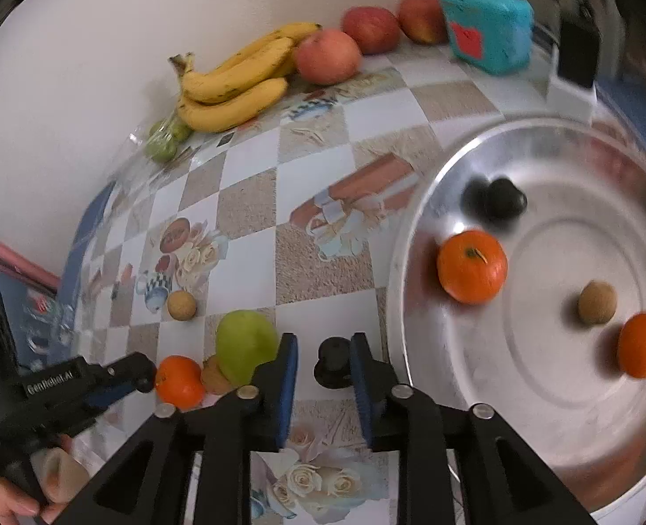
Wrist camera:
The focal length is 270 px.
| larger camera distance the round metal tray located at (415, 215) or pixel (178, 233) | pixel (178, 233) |
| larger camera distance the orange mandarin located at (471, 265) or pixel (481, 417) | the orange mandarin located at (471, 265) |
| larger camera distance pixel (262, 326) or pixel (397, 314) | pixel (262, 326) |
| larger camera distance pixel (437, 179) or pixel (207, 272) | pixel (207, 272) |
